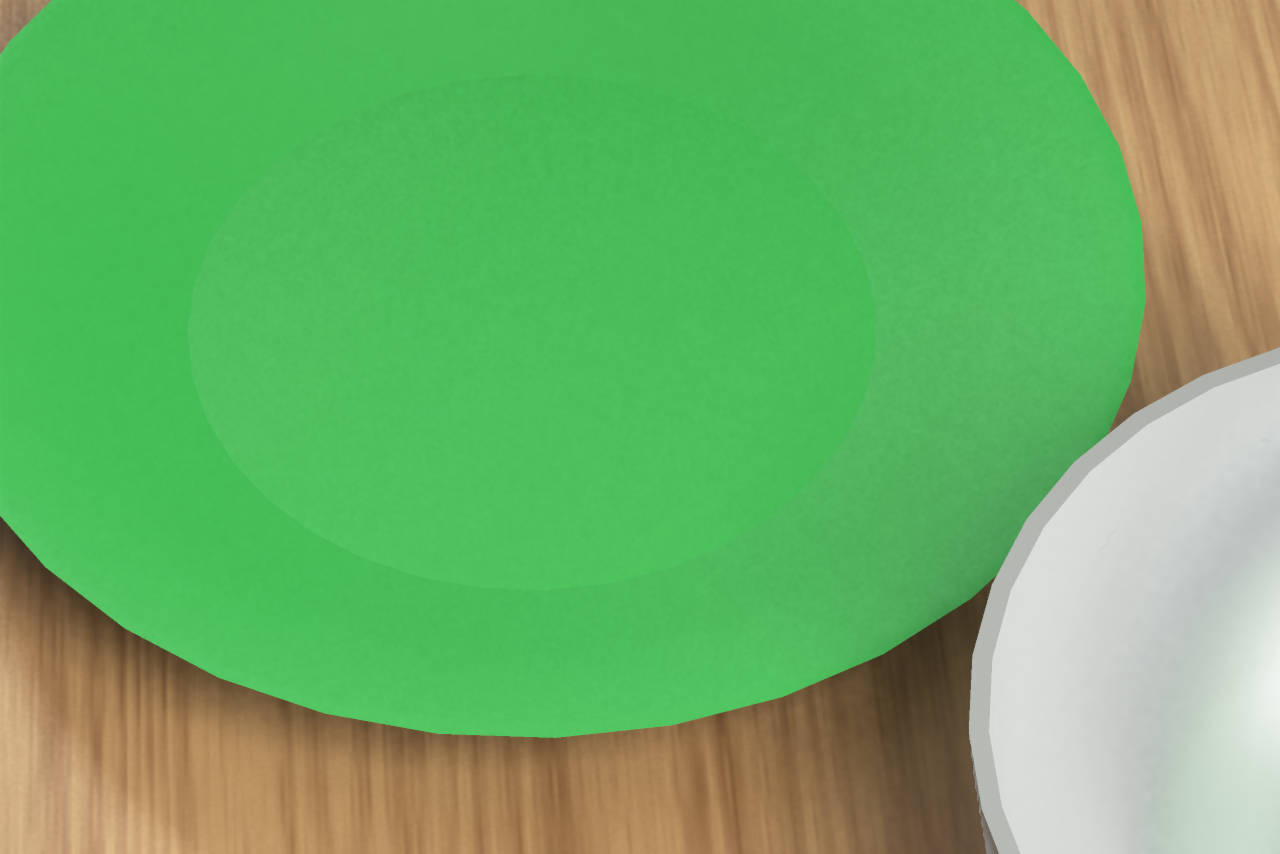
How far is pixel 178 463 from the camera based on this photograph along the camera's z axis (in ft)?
2.48

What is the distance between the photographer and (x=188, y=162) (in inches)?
31.49

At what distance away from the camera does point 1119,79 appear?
0.83m

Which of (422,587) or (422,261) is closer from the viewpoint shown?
(422,587)

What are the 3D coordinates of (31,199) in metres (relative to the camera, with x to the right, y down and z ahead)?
(-0.107, -0.040, 0.781)

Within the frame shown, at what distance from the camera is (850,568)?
73.4 centimetres

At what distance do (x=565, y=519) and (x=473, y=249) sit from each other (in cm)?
6.4

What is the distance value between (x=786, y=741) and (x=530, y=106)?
0.485 feet

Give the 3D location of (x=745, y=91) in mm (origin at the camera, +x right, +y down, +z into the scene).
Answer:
(19, -62, 815)

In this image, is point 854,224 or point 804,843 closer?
point 804,843

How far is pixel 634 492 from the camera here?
2.481ft

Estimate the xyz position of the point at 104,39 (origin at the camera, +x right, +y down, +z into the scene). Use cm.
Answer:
(-9.7, -7.0, 80.3)

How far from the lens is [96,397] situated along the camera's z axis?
760 mm

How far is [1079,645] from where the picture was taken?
0.70m

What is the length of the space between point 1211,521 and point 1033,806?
6.2cm

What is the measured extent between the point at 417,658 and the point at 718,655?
4.9cm

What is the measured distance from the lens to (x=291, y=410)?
30.21 inches

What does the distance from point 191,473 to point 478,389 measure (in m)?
0.05

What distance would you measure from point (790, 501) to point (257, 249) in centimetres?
11.0

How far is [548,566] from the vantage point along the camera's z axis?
746 mm
